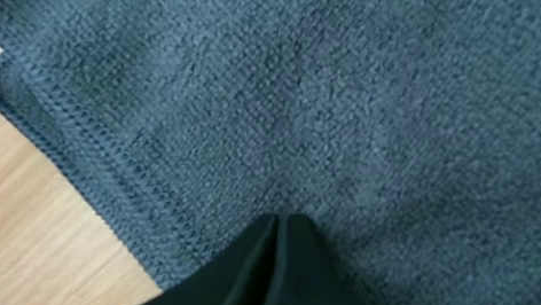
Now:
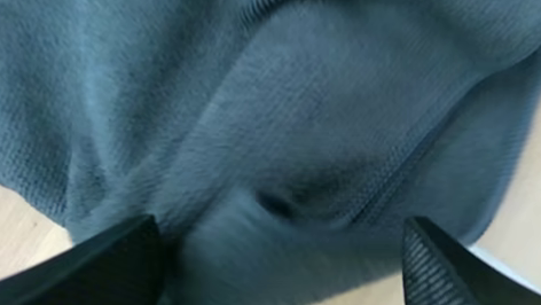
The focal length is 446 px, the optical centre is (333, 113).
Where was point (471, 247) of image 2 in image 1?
out of view
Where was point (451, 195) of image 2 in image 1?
out of view
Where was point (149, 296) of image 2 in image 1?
on the gripper
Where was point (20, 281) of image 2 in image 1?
on the gripper
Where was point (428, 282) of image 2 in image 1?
on the gripper
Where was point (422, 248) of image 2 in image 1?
on the gripper
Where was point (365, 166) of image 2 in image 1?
out of view
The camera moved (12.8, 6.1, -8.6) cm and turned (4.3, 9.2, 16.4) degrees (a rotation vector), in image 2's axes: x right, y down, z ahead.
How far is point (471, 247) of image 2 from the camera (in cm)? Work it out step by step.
Match in image 1: out of view, so can't triangulate
Depth by eye: about 17.5 cm
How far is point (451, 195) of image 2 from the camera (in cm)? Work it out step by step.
Match in image 1: out of view, so can't triangulate
Depth by eye: about 15.6 cm
